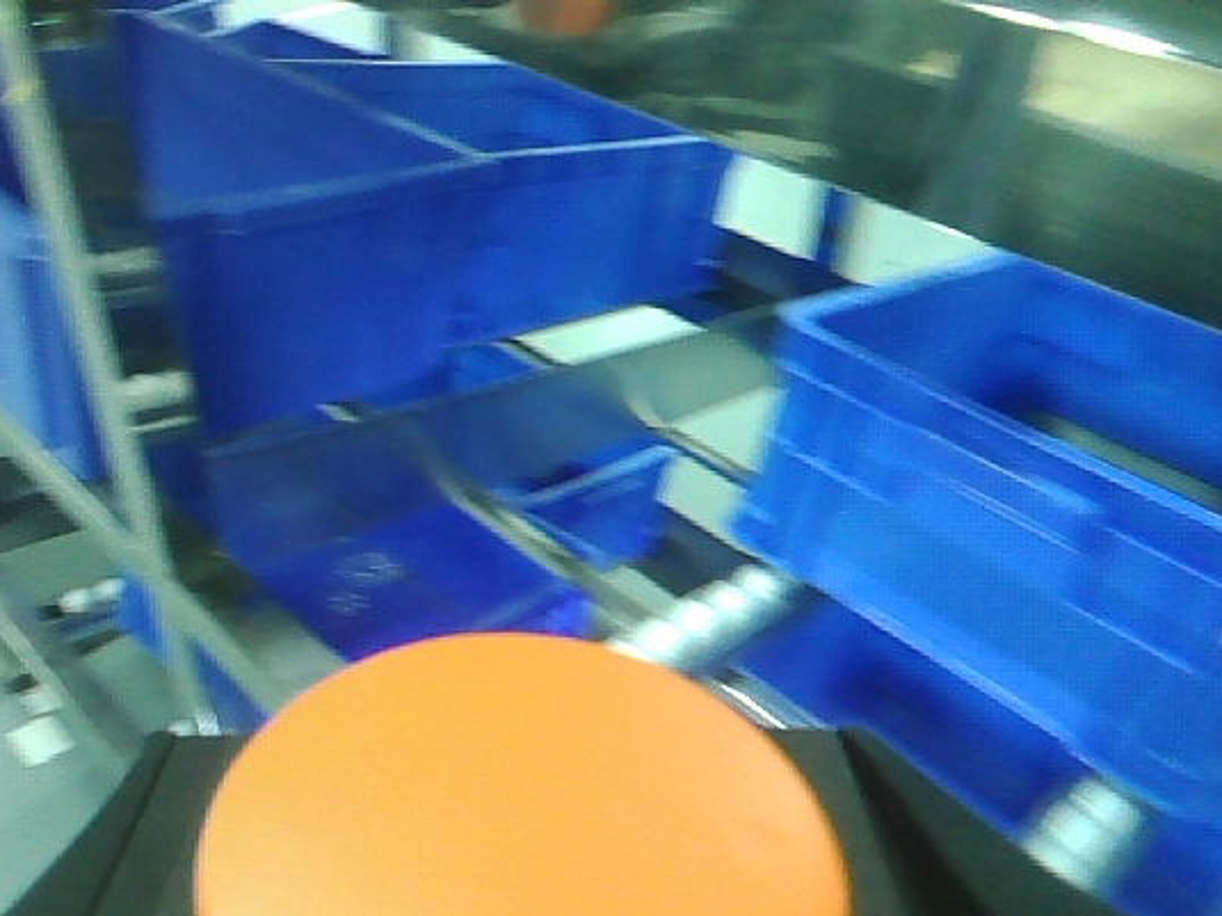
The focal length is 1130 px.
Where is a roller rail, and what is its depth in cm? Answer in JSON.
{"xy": [716, 615], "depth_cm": 72.0}
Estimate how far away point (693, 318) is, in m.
1.18
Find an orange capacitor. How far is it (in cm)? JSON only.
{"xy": [524, 866], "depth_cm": 8.1}
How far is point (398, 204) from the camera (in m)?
0.79
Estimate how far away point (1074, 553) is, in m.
0.61
